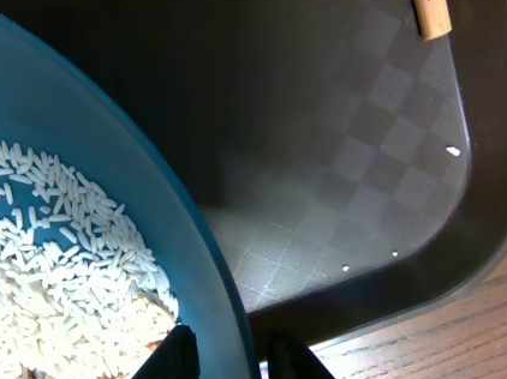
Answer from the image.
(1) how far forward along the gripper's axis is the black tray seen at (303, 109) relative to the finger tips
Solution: around 2.2 inches
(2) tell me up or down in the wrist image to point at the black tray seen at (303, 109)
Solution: up
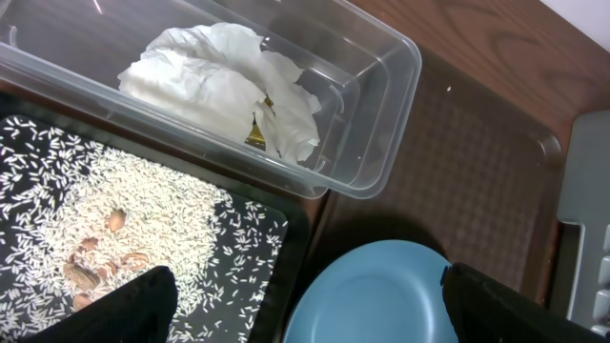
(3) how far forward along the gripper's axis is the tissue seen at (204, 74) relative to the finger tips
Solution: around 6.2 inches
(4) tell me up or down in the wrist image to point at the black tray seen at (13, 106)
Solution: up
